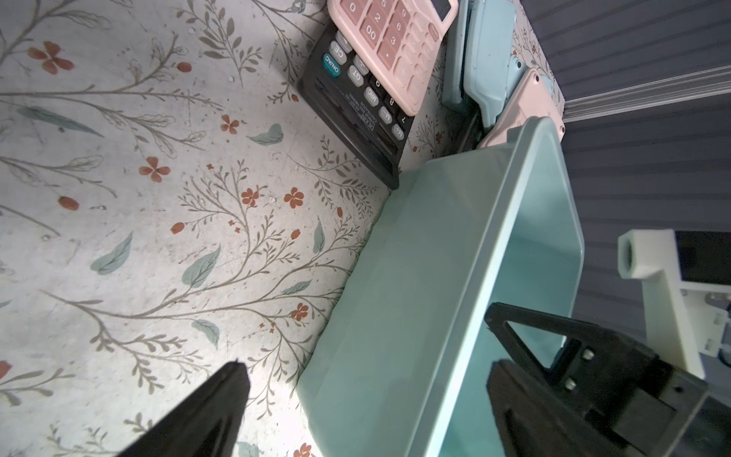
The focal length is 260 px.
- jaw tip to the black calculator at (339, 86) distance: 8 inches
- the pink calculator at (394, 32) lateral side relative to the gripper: Right
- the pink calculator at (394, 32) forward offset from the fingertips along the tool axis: 9 inches
